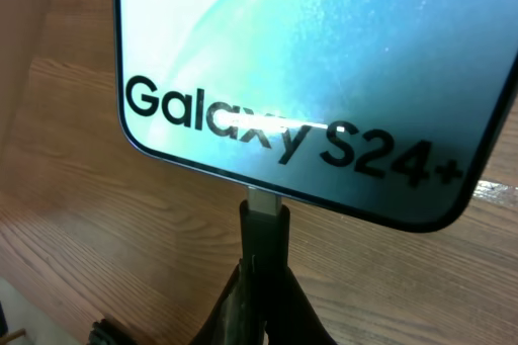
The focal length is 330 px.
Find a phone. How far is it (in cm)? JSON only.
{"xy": [321, 90], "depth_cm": 5.8}
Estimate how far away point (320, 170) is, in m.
0.062
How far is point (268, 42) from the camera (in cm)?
5.8
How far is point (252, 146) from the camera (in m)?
0.065
